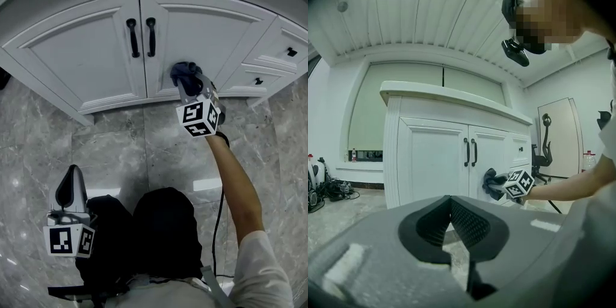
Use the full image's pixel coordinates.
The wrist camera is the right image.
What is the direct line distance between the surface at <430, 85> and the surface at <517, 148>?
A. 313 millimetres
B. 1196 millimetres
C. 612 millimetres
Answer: C.
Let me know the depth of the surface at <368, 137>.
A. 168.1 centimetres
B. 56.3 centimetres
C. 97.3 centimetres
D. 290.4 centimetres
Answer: C.
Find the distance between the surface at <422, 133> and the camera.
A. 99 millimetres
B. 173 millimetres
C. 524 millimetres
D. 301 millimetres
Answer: D.
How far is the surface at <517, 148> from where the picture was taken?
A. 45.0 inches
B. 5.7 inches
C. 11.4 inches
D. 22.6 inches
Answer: D.
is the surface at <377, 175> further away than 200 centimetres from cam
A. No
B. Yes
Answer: A.
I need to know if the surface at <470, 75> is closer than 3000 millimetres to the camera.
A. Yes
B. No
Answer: A.
